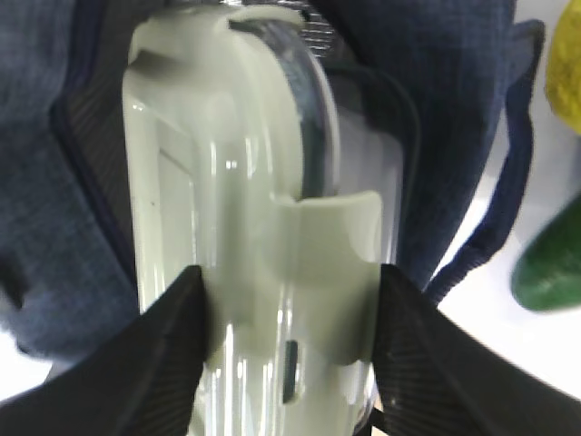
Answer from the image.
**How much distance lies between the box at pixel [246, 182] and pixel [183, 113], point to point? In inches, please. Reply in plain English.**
Best guess: 1.0 inches.

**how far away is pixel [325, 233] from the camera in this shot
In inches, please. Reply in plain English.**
It's about 3.6 inches away.

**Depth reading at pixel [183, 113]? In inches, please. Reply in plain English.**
Looks like 4.2 inches.

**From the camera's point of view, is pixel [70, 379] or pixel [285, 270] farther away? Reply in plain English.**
Pixel [285, 270] is further.

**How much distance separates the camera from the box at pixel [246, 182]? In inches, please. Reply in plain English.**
3.7 inches.

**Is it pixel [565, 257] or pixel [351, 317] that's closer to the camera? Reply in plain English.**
Pixel [351, 317] is closer.

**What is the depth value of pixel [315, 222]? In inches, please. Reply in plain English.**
I'd say 3.5 inches.

